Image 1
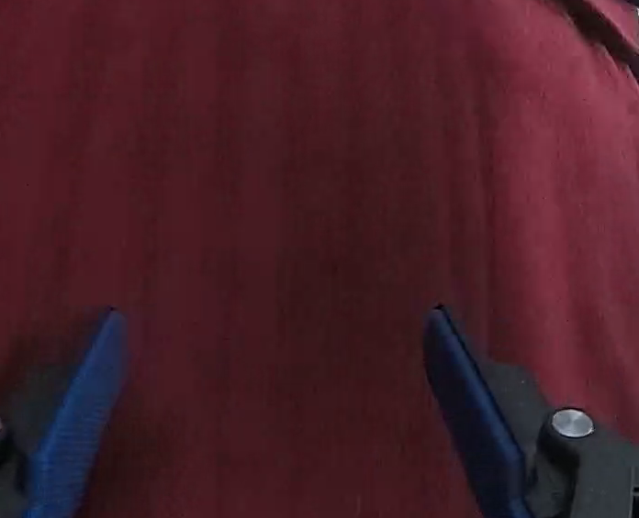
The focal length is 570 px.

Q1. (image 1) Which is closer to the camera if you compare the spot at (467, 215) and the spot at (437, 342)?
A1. Measured from the camera, the closer of the spot at (467, 215) and the spot at (437, 342) is the spot at (437, 342).

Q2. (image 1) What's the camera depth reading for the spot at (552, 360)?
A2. Measured from the camera, the spot at (552, 360) is 203 mm away.

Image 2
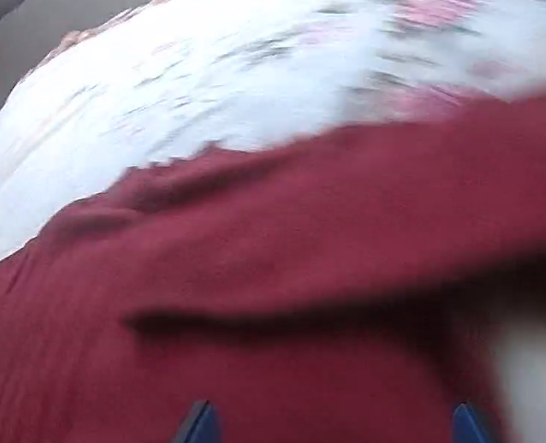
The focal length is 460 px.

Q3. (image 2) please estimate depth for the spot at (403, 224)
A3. Looking through the camera, the spot at (403, 224) is about 251 mm away.

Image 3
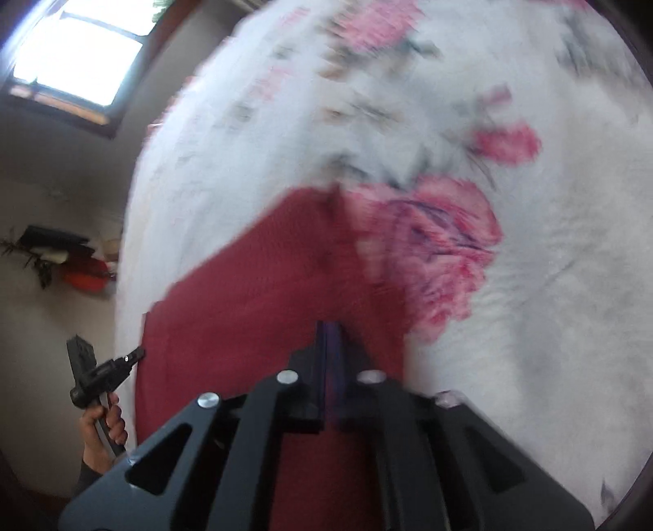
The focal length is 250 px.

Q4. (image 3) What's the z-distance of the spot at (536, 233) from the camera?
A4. Looking through the camera, the spot at (536, 233) is about 73 mm away.

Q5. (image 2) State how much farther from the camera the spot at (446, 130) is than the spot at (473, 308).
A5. The distance from the camera to the spot at (446, 130) exceeds that to the spot at (473, 308) by 106 mm.

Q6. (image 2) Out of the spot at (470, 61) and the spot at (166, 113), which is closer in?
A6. Depth-wise, of the spot at (470, 61) and the spot at (166, 113), the nearer is the spot at (470, 61).

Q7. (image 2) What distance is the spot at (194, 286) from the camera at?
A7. The scene depth at the spot at (194, 286) is 297 mm.

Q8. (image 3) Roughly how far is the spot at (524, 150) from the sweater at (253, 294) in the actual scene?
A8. distance from the spot at (524, 150) to the sweater at (253, 294) is roughly 187 mm

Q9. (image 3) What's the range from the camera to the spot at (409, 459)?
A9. Seen from the camera, the spot at (409, 459) lies at a depth of 43 mm.

